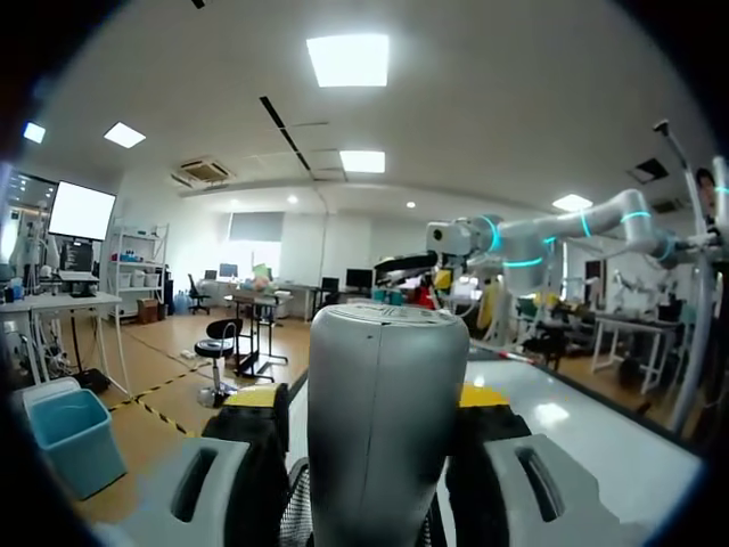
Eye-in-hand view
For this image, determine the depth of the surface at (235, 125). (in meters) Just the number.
2.016
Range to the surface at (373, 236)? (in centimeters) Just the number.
484.6
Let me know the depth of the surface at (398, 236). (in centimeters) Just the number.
486.0
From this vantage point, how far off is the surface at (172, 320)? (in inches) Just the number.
124.1
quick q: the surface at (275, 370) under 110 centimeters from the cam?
no
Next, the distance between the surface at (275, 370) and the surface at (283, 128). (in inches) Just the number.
105.1
